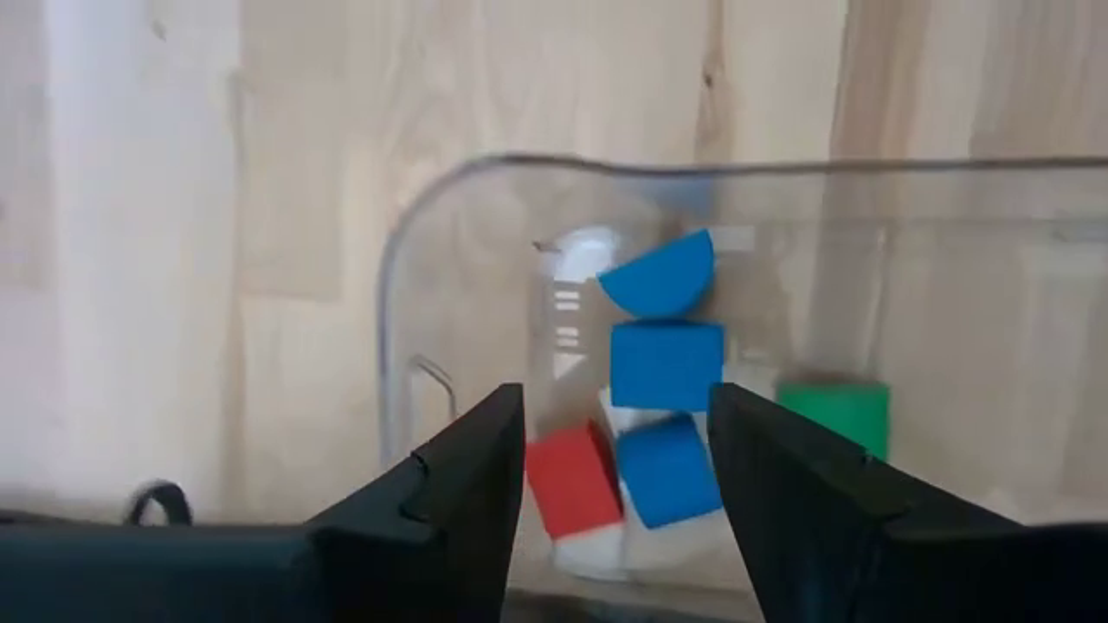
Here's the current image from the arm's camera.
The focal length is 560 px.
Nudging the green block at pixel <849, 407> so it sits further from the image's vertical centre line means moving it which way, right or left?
right

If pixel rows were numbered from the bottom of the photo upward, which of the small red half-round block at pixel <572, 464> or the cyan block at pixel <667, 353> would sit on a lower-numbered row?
the small red half-round block

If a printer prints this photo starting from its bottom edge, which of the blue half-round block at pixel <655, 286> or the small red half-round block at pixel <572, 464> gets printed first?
the small red half-round block

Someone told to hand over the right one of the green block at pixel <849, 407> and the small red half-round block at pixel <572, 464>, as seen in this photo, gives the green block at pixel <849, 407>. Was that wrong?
no

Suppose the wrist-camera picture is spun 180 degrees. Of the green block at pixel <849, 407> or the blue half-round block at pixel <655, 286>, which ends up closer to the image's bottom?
the blue half-round block

